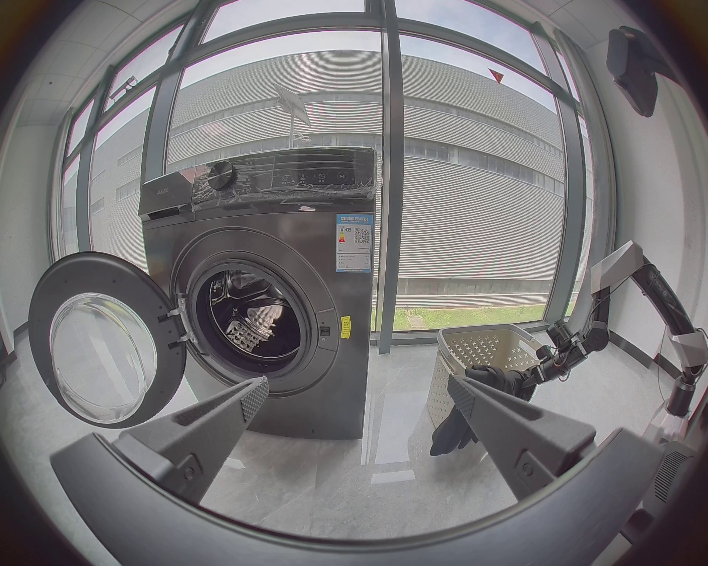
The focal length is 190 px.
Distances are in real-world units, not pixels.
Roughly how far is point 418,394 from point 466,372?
1.380ft

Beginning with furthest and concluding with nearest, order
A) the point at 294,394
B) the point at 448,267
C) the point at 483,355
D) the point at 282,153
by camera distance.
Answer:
the point at 448,267 > the point at 483,355 > the point at 294,394 > the point at 282,153

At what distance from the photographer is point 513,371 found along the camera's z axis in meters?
0.42

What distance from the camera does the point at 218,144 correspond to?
2.630 feet

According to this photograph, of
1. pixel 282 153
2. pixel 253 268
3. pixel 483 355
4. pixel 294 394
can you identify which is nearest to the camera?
pixel 282 153

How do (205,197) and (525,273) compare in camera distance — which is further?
(525,273)

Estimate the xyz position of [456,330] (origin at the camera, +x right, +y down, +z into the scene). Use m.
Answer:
(0.377, 0.173, 0.638)

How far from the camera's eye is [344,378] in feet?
1.47

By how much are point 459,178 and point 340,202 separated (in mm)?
912

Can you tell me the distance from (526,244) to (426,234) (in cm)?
77.6

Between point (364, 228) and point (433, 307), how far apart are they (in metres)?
0.95

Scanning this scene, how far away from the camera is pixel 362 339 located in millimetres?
414

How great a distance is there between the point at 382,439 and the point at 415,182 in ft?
3.71

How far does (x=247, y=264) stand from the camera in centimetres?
36.4

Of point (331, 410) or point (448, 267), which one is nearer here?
point (331, 410)

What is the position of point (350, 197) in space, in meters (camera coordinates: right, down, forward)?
(-0.004, -0.152, 0.322)

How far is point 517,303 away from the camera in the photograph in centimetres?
115.8

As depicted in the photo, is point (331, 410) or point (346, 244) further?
point (331, 410)

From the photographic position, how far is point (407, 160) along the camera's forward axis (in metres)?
0.84

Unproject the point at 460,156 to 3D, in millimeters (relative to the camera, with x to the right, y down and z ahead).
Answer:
(575, -682, 837)

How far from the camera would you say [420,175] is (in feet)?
2.85

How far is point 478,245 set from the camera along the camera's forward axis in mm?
1001

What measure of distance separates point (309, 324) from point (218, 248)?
0.26 metres
